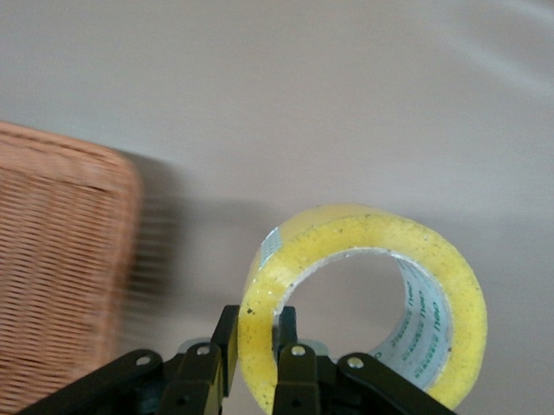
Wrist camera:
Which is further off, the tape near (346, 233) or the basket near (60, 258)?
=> the basket
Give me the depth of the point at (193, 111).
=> roughly 0.313 m
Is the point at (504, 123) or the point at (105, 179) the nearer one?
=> the point at (105, 179)
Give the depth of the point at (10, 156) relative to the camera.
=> roughly 0.284 m
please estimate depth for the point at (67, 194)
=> roughly 0.306 m
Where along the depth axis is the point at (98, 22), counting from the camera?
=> roughly 0.304 m
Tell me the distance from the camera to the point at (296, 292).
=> roughly 0.327 m
